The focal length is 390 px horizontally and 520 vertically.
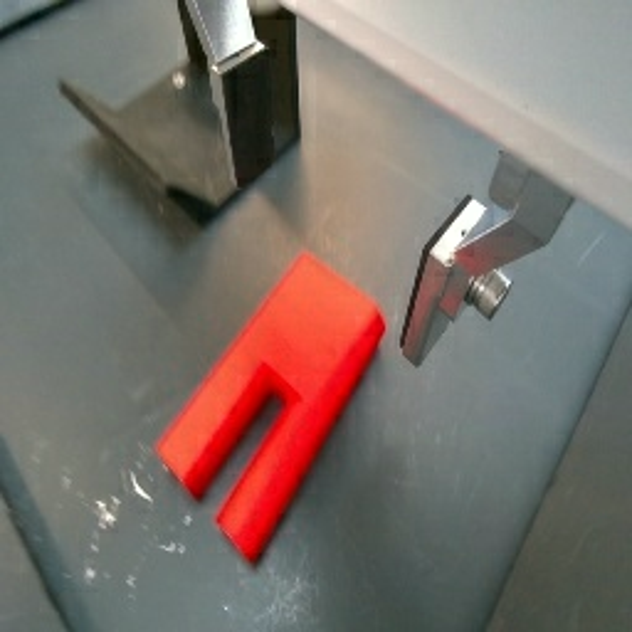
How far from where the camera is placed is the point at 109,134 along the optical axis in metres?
0.225

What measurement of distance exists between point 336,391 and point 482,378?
7.6cm

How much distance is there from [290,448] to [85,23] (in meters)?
0.382

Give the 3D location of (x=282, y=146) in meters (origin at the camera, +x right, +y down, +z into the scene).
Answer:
(-0.018, -0.087, 0.264)

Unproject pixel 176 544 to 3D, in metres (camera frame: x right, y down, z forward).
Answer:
(-0.055, 0.072, 0.160)

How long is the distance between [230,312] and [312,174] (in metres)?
0.095

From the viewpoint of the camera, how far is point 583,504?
143 mm

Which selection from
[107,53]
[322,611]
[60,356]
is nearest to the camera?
[322,611]

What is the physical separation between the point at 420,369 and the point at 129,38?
341 millimetres

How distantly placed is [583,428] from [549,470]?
0.020 meters

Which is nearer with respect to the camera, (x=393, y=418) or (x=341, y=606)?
(x=341, y=606)

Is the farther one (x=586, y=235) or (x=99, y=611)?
(x=586, y=235)

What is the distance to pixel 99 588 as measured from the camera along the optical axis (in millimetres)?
153

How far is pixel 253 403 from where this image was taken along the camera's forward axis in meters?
0.172

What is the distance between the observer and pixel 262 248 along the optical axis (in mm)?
230

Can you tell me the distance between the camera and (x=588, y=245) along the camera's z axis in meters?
0.224

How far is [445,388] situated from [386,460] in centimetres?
4.1

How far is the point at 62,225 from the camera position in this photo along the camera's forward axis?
0.800 ft

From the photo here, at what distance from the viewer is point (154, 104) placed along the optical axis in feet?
0.941

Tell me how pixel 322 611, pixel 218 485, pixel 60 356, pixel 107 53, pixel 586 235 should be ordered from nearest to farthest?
1. pixel 322 611
2. pixel 218 485
3. pixel 60 356
4. pixel 586 235
5. pixel 107 53

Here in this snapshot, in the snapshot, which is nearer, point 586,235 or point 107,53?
point 586,235

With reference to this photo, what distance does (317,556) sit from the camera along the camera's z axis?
15.6cm

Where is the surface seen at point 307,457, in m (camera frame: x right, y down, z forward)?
(-0.001, 0.044, 0.159)
